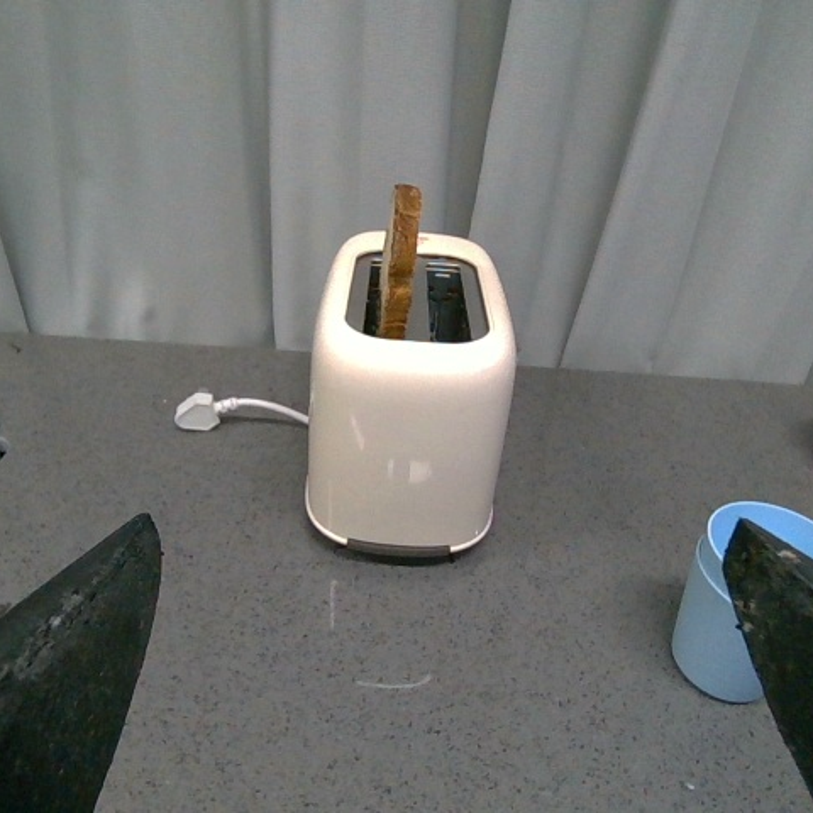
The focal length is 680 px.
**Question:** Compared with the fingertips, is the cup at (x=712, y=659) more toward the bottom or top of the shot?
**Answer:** Bottom.

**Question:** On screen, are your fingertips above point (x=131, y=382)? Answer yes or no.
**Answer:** No.

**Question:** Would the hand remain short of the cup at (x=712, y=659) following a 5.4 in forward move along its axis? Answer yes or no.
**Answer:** Yes.

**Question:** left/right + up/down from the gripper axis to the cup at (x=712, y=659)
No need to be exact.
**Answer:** 18 cm to the right; 25 cm down.

